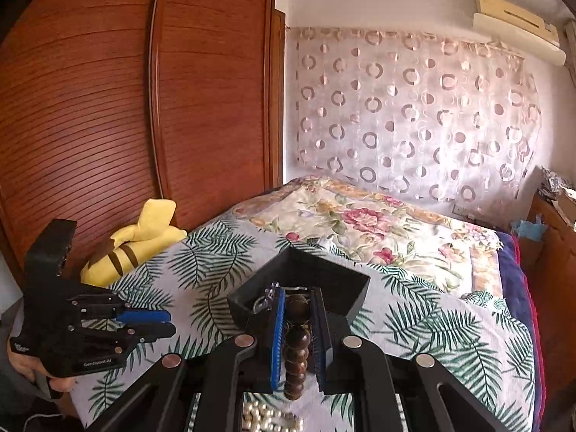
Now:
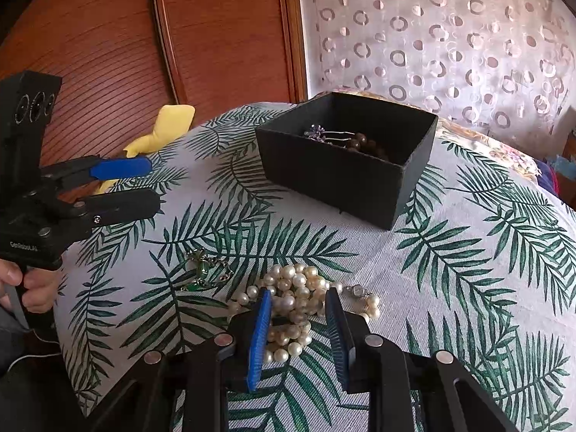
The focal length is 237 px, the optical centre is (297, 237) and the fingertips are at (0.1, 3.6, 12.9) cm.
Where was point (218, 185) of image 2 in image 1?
[199, 323]
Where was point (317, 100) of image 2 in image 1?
[278, 247]
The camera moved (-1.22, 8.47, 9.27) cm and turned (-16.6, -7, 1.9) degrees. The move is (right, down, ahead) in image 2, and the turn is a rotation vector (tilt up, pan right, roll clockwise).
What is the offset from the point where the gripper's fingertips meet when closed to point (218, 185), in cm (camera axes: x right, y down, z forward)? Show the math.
Match in image 1: (199, 323)
Lens distortion: too large to triangulate
Estimated depth ≈ 23.1 cm
Right of the camera ≈ -8.2 cm
Down from the camera ≈ -5.3 cm
Offset = (right, down, depth) − fingertips = (-8.2, -5.3, 23.1) − (0.1, 3.6, 12.9) = (-8.3, -8.9, 10.2) cm
Is that point where the fingertips would close? no
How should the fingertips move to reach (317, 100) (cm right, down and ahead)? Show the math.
Match in image 1: (278, 247)
Lens distortion: too large to triangulate
Estimated depth ≈ 22.6 cm
Right of the camera ≈ 2.2 cm
Down from the camera ≈ -14.9 cm
Offset = (right, down, depth) − fingertips = (2.2, -14.9, 22.6) − (0.1, 3.6, 12.9) = (2.1, -18.5, 9.7) cm
Is that point where the fingertips would close? no
